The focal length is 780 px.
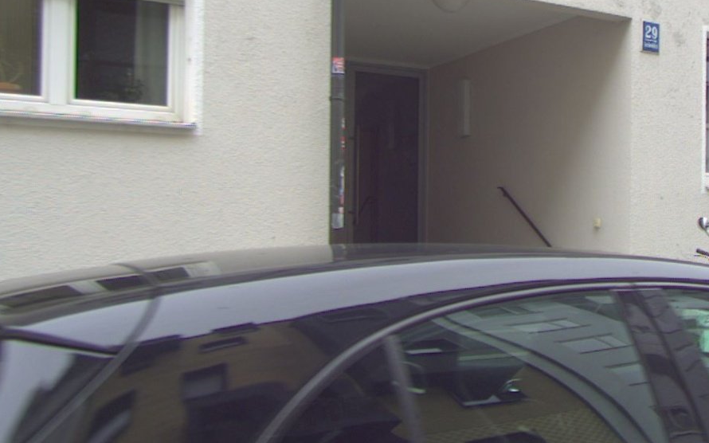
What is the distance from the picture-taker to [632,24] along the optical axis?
22.1ft

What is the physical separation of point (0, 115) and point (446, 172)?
592 centimetres

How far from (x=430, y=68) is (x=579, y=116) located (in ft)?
10.8

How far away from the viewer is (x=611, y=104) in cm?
683

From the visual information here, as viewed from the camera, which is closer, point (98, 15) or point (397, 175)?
point (98, 15)

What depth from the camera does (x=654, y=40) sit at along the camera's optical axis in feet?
22.3

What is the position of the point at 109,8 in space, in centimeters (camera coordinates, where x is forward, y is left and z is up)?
(807, 237, 201)

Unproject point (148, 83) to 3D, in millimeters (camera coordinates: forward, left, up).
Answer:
(5657, 1400, 923)

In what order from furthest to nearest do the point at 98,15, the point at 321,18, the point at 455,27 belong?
1. the point at 455,27
2. the point at 98,15
3. the point at 321,18

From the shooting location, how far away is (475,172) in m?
9.13

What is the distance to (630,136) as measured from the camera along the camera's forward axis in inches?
264

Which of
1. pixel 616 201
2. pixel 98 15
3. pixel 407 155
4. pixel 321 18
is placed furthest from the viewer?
pixel 407 155

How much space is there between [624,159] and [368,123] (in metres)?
6.10

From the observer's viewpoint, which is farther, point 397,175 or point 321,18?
point 397,175

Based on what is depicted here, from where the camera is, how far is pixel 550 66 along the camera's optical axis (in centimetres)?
777

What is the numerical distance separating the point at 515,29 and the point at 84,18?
14.3 feet

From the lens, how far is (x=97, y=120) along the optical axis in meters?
5.16

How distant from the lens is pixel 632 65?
6.77 metres

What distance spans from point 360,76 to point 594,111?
5245mm

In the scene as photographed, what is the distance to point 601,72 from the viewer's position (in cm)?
698

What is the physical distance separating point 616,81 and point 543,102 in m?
1.16

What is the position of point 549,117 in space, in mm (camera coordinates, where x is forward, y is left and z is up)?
(7752, -1974, 1014)

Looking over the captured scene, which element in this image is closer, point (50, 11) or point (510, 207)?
point (50, 11)
